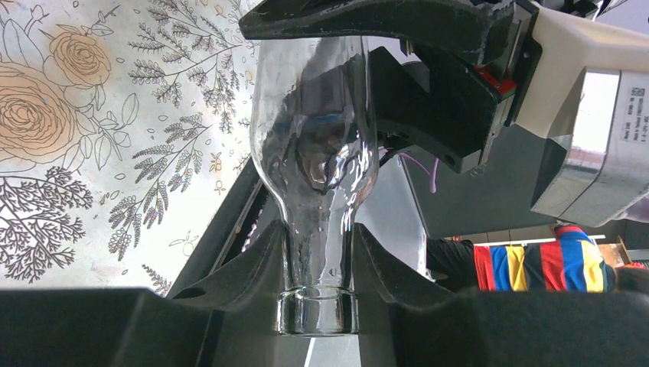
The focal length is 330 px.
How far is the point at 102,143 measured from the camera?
0.165 meters

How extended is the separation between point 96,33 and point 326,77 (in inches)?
5.24

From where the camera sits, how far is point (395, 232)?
0.617 meters

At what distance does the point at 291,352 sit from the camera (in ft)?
0.897

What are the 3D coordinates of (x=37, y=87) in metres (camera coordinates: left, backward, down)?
(0.127, -0.143, -0.044)

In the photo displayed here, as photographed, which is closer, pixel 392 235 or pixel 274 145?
pixel 274 145

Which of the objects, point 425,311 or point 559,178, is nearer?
point 425,311

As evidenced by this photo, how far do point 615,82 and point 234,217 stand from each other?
0.728 ft

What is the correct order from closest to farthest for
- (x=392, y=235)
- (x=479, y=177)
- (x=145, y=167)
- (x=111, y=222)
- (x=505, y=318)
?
(x=505, y=318), (x=111, y=222), (x=145, y=167), (x=392, y=235), (x=479, y=177)

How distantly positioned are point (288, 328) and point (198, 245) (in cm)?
11.7

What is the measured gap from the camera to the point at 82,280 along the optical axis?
14.7 cm

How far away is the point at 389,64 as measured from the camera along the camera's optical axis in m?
0.209

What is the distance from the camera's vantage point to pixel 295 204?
4.94 inches

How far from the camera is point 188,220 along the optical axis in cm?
20.6

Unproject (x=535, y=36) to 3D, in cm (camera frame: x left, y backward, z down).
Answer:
(-7.9, -12.2, -5.7)

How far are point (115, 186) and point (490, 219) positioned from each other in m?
0.801

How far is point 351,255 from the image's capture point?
0.128m
